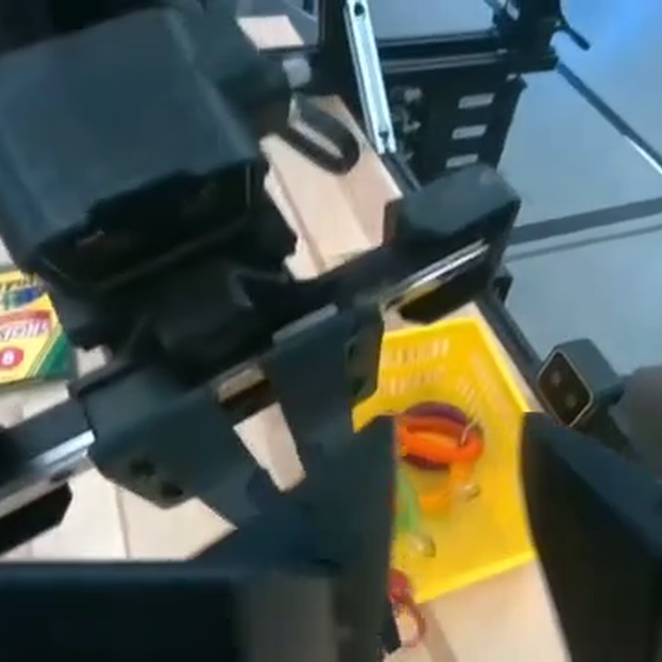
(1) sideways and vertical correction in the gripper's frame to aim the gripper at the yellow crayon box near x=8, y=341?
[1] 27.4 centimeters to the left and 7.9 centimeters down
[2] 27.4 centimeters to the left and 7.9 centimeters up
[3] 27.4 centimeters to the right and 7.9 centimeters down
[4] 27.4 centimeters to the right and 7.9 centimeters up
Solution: [1] 27.4 centimeters to the left and 7.9 centimeters down
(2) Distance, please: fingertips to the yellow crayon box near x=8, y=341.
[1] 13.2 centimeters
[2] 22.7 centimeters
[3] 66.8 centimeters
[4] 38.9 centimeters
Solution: [4] 38.9 centimeters
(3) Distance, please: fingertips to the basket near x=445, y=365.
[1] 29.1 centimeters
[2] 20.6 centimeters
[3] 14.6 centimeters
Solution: [1] 29.1 centimeters
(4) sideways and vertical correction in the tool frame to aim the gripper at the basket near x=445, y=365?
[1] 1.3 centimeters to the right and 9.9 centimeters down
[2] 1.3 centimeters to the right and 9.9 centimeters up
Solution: [1] 1.3 centimeters to the right and 9.9 centimeters down
